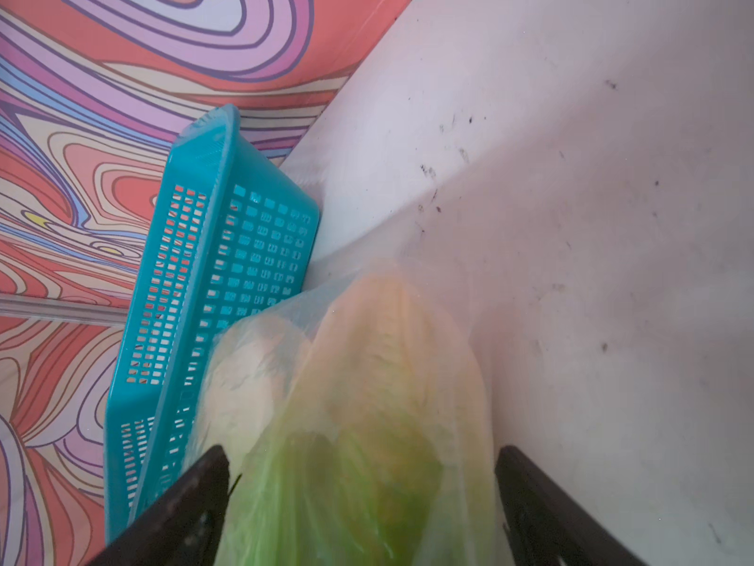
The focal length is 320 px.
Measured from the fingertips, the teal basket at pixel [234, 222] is 196 millimetres away.
